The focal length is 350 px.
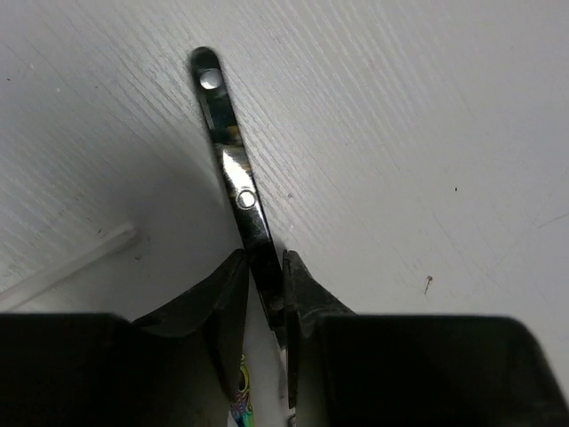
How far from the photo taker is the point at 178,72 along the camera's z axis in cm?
13.0

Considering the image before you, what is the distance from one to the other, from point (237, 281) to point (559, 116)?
0.620 ft

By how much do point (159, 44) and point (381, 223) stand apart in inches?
4.73

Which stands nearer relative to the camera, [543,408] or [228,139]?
[543,408]

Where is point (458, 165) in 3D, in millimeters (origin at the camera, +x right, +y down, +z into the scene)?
(88, -25, 170)

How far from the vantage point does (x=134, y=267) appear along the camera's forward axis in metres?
0.140

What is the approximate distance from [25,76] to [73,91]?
0.049ft

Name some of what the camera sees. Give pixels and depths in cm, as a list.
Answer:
- counter (427, 132): 16.2 cm
- dark metal handle (228, 151): 13.6 cm

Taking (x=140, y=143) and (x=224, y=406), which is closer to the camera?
(x=224, y=406)

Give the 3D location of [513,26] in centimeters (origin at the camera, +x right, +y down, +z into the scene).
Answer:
(11.1, -9.0, 16.2)

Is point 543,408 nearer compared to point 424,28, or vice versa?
point 543,408

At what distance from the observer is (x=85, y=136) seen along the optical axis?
4.98 inches

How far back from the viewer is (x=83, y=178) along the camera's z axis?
0.129 m

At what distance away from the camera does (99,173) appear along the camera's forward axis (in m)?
0.130

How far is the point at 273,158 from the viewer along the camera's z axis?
0.146m

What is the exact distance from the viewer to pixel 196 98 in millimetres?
133

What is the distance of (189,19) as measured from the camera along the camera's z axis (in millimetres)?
128

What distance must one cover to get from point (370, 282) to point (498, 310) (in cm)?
8.7
